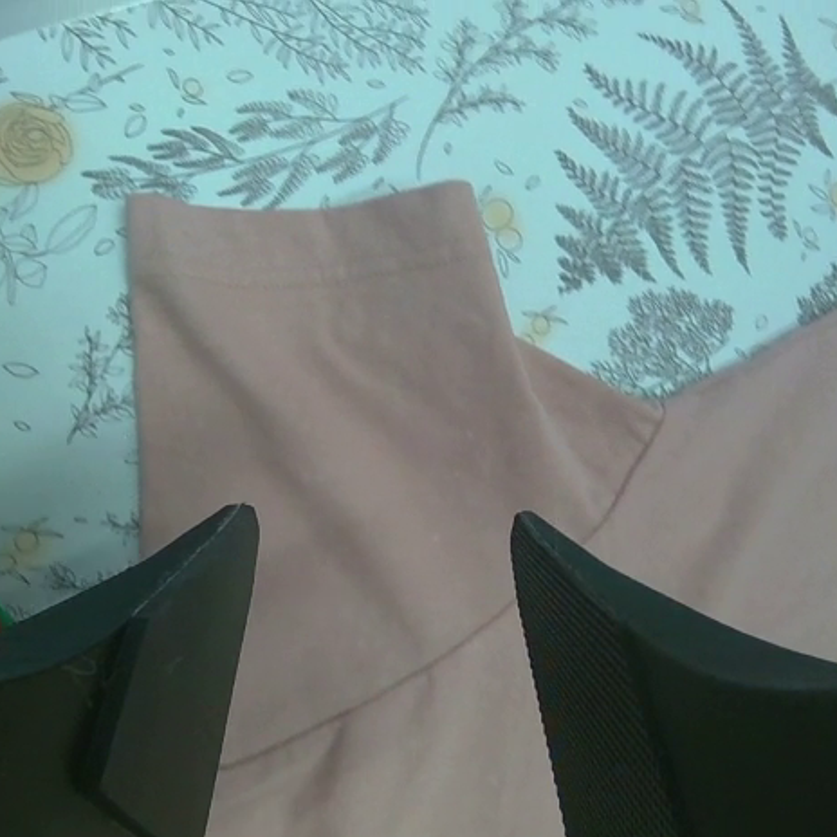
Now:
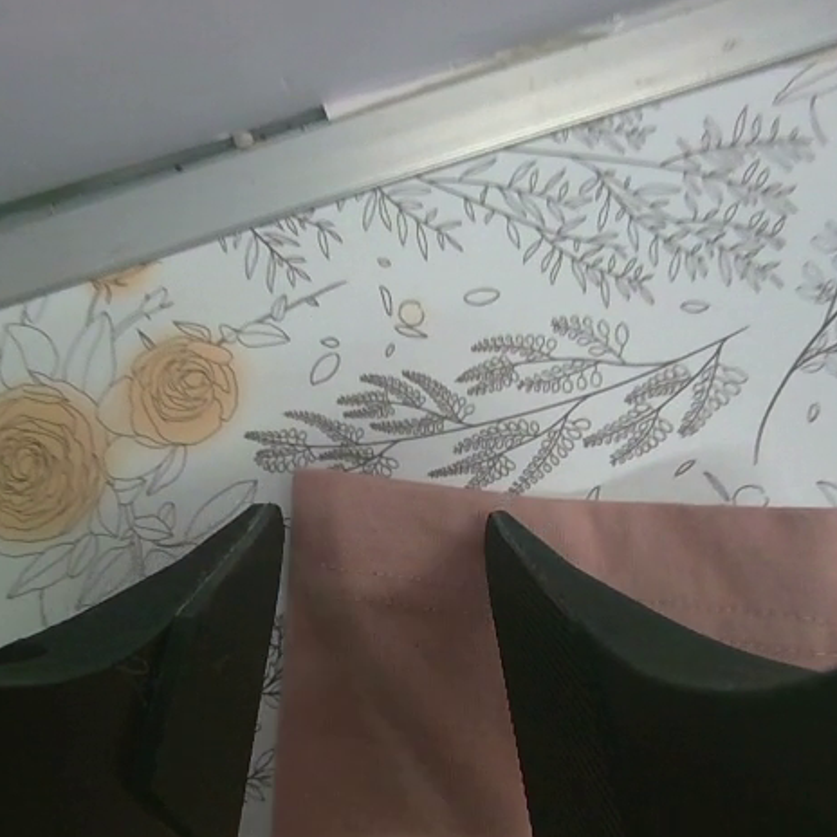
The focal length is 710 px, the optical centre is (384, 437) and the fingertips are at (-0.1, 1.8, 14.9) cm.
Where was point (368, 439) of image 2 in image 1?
[173, 173]
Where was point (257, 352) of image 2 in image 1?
[82, 115]
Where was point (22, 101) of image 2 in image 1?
out of view
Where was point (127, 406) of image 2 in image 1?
out of view
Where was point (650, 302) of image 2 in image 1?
[348, 81]
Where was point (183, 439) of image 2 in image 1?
[33, 178]
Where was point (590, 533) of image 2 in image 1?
[325, 227]
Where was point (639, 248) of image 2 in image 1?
[338, 45]
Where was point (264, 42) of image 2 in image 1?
out of view
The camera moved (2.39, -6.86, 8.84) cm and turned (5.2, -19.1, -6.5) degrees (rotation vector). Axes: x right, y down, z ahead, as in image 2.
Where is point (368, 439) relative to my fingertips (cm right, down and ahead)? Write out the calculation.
In image 1: (173, 173)
Lens distortion: small
Without the rotation = (173, 173) rotated by (-5.2, 19.1, 6.5) degrees = (443, 244)
Parallax in y = 244 − 439 = -195 px
Pixels from centre = 244 − 437 = -193 px
Depth = (focal length × move down − pixels from centre × move ahead) ÷ parallax = (710 × (-6.86) − (-193) × 8.84) ÷ (-195) = (-4870.6 − (-1706.12)) ÷ (-195) = -3164.48 ÷ (-195) = 16.2 cm
Right of the camera = (x − centre x) × depth ÷ focal length = (368 − 384) × 16.2 ÷ 710 = -0.4 cm
Down from the camera = (y − centre y) × depth ÷ focal length = (439 − 437) × 16.2 ÷ 710 = 0.0 cm
From the fingertips = (right, down, depth) − fingertips = (-0.4, 0.0, 16.2) − (-0.1, 1.8, 14.9) = (-0.3, -1.8, 1.3) cm
Is that point where the fingertips would close? no
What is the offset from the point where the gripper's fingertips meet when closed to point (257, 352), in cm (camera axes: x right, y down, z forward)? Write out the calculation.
In image 1: (82, 115)
Lens distortion: small
Without the rotation = (82, 115) rotated by (-5.2, 19.1, 6.5) degrees = (370, 193)
Parallax in y = 193 − 352 = -159 px
Pixels from centre = 193 − 437 = -244 px
Depth = (focal length × move down − pixels from centre × move ahead) ÷ parallax = (710 × (-6.86) − (-244) × 8.84) ÷ (-159) = (-4870.6 − (-2156.96)) ÷ (-159) = -2713.64 ÷ (-159) = 17.1 cm
Right of the camera = (x − centre x) × depth ÷ focal length = (257 − 384) × 17.1 ÷ 710 = -3.1 cm
Down from the camera = (y − centre y) × depth ÷ focal length = (352 − 437) × 17.1 ÷ 710 = -2.0 cm
From the fingertips = (right, down, depth) − fingertips = (-3.1, -2.0, 17.1) − (-0.1, 1.8, 14.9) = (-3.0, -3.8, 2.2) cm
Is that point where the fingertips would close? no
